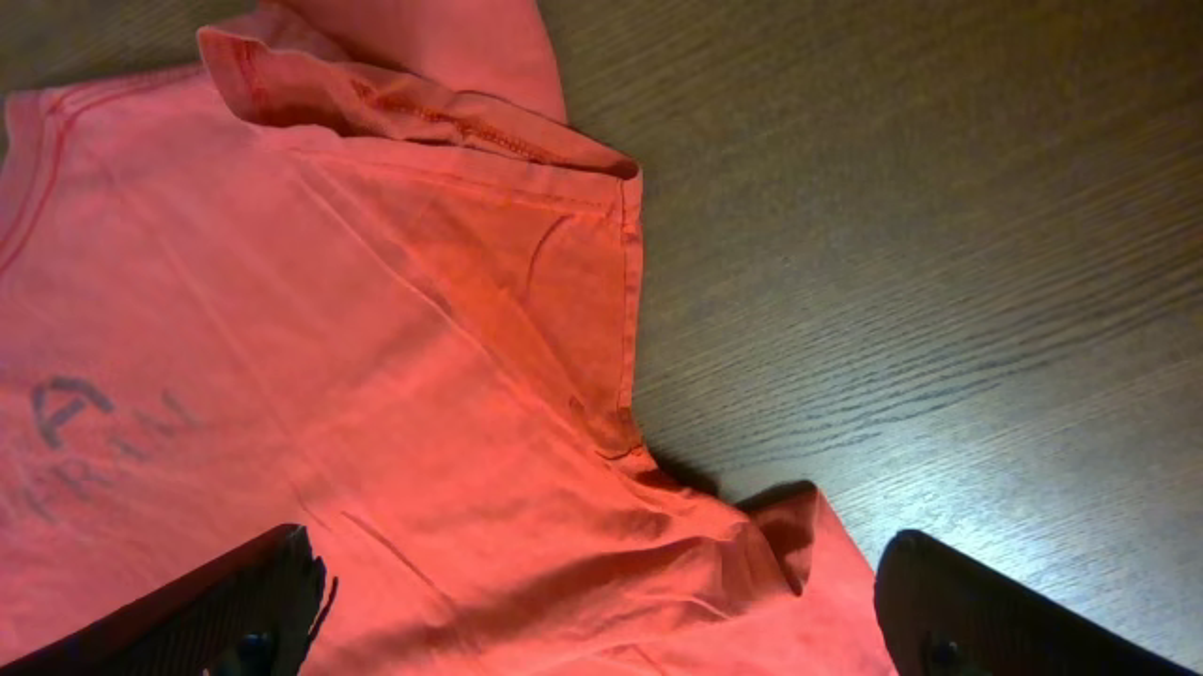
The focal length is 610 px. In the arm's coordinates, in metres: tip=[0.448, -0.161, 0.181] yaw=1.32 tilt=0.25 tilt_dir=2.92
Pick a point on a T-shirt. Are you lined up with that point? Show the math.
T-shirt: at (324, 241)
Spot straight below the gripper: (602, 340)
Error right in the picture ≈ -0.125 m
Error up in the picture ≈ 0.045 m
Picture right, in the arm's axes = (cos(yaw), sin(yaw)) = (cos(1.32), sin(1.32)) = (0.248, 0.969)
Picture up, in the arm's axes = (-sin(yaw), cos(yaw)) = (-0.969, 0.248)
Move = error right · picture right + error up · picture up = -0.125 · (0.248, 0.969) + 0.045 · (-0.969, 0.248) = (-0.075, -0.110) m
Target = tip + move = (0.448, -0.161) + (-0.075, -0.110) = (0.373, -0.271) m
Length of the move = √((-0.075)² + (-0.110)²) = 0.133 m
Lined up (within 0.02 m)? 0.133 ≥ 0.02, so no
